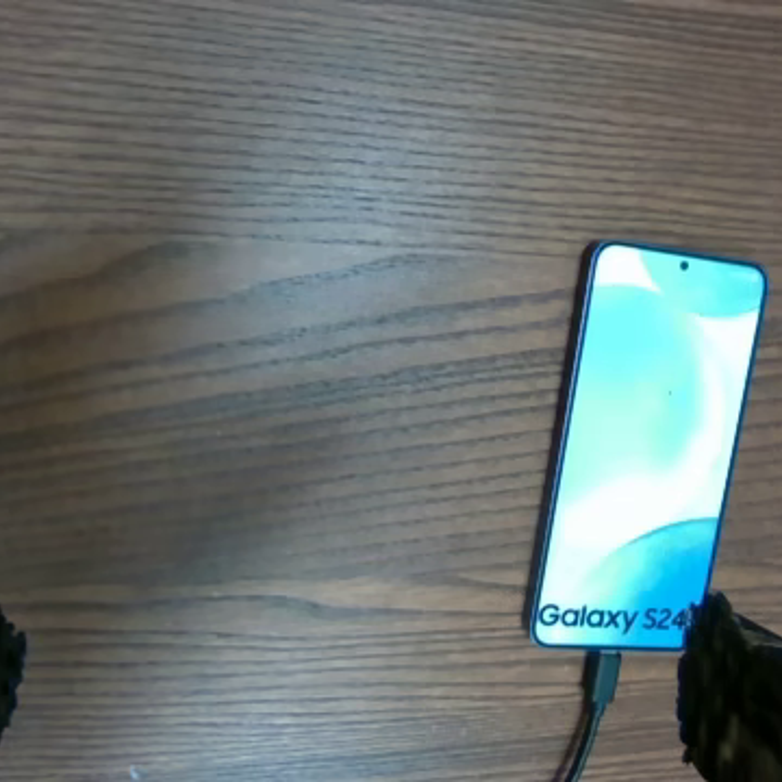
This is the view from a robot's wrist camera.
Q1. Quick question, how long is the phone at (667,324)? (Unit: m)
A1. 0.157

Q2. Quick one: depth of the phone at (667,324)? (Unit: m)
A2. 0.265

